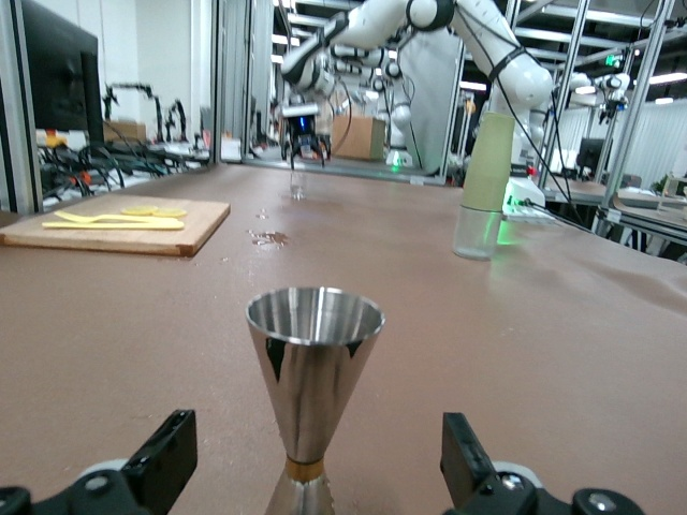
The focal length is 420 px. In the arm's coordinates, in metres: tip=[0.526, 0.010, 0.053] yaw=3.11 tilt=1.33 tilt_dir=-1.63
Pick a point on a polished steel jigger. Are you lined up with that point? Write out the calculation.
Polished steel jigger: at (333, 322)
Going straight down, the gripper lands at: (321, 419)
Error right in the image ≈ 0.002 m
Error up in the image ≈ 0.003 m
Image right, in the arm's axes = (cos(yaw), sin(yaw)) = (cos(3.11), sin(3.11)) = (-1.000, 0.032)
Image up, in the arm's axes = (-sin(yaw), cos(yaw)) = (-0.032, -1.000)
Move = error right · image right + error up · image up = 0.002 · (-1.000, 0.032) + 0.003 · (-0.032, -1.000) = (-0.002, -0.003) m
New position = tip + move = (0.526, 0.010) + (-0.002, -0.003) = (0.524, 0.007) m
Length of the move = √((-0.002)² + (-0.003)²) = 0.004 m
Lined up (within 0.02 m)? 0.004 < 0.02, so yes
